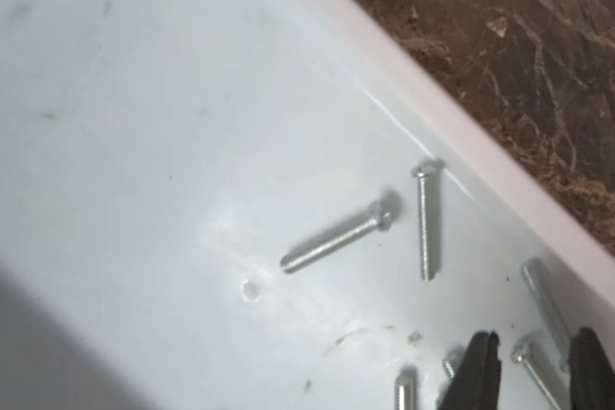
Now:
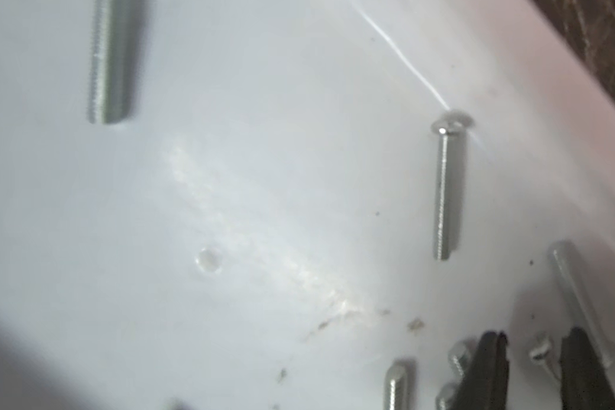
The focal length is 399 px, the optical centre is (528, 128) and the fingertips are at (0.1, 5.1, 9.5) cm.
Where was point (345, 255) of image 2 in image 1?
[354, 280]
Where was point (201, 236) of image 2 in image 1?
[245, 271]
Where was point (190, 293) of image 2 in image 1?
[235, 318]
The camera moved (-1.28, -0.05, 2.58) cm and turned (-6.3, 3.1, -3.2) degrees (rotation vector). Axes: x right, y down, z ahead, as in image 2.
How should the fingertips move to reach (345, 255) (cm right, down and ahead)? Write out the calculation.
In image 1: (354, 280)
Lens distortion: small, but non-square pixels can throw off triangulation
Depth by eye ~ 9.9 cm
Right of the camera ~ -4.5 cm
Down from the camera ~ 2.9 cm
From the fingertips = (right, down, depth) - fingertips = (-4.5, 2.9, 9.9) - (0.1, 5.1, 9.5) = (-4.6, -2.2, 0.4) cm
Would the fingertips close on that exact spot? maybe
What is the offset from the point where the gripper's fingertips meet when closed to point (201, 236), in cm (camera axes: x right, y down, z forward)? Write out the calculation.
In image 1: (245, 271)
Lens distortion: small
With the camera's turn undone = (245, 271) rotated by (6.3, -3.1, 3.2) degrees = (214, 211)
Disparity in y = 211 - 236 = -25 px
Pixels from centre = 211 - 128 = 83 px
Depth = (focal length * move down - pixels from centre * move ahead) / disparity = (399 * (-0.05) - 83 * 2.58) / (-25) = (-19.95 - 214.14) / (-25) = -234.09 / (-25) = 9.4 cm
Right of the camera = (x - centre x) * depth / focal length = (201 - 528) * 9.4 / 399 = -7.7 cm
Down from the camera = (y - centre y) * depth / focal length = (236 - 128) * 9.4 / 399 = 2.5 cm
From the fingertips = (right, down, depth) - fingertips = (-7.7, 2.5, 9.4) - (0.1, 5.1, 9.5) = (-7.8, -2.6, -0.1) cm
Would the fingertips close on that exact spot? no
